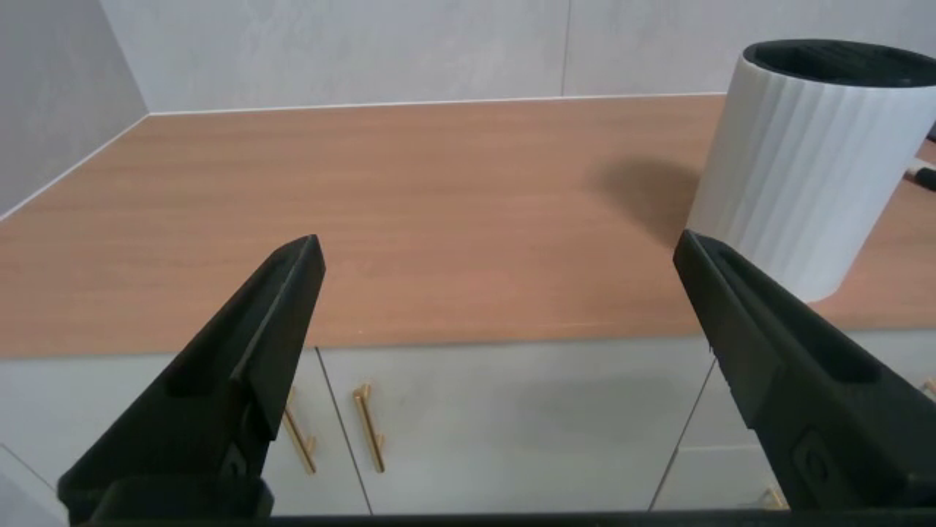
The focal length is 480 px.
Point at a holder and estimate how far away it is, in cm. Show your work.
Pixel: (812, 161)
Endpoints: (727, 97), (893, 194)
Size in the image = sqrt((893 - 727)**2 + (194 - 97)**2) = 192 px
Physical size ~ 13.7 cm
Distance = focal length * physical size / size in the image = 480 * 13.7 / 192 = 34.2 cm
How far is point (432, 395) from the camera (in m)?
0.459
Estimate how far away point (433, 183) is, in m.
0.586
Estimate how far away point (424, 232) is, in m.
0.499
